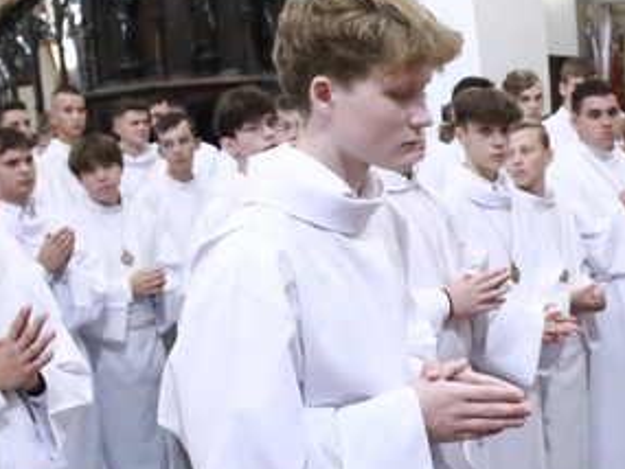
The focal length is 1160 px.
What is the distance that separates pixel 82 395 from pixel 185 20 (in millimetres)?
5588

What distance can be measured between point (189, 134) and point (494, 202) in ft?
6.94

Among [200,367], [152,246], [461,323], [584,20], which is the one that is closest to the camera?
[200,367]

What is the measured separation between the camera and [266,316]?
173cm

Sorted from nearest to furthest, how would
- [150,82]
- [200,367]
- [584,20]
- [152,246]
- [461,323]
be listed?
[200,367] < [461,323] < [152,246] < [150,82] < [584,20]

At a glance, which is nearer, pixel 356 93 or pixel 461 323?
pixel 356 93

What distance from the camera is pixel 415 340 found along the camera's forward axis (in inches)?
82.5

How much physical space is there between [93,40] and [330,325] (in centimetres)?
694

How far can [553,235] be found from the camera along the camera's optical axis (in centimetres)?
455

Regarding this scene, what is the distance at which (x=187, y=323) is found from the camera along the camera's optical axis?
1.78 metres

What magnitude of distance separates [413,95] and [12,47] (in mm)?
8214

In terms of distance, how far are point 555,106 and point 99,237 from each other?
25.3 ft

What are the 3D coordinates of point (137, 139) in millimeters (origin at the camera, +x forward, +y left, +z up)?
(6516, 986, 534)

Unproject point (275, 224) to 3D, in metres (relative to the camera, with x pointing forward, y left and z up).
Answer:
(1.81, 0.06, 0.01)

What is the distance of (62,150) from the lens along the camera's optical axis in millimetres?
6572

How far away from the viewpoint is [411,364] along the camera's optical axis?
79.3 inches

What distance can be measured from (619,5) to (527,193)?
11038 mm

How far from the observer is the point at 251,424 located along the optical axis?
167cm

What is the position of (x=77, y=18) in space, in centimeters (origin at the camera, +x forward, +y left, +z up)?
(926, 187, 172)

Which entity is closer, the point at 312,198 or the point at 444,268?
the point at 312,198

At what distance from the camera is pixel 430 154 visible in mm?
5825

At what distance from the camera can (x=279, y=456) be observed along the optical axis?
1668 mm

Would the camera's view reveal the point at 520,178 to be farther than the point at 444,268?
Yes
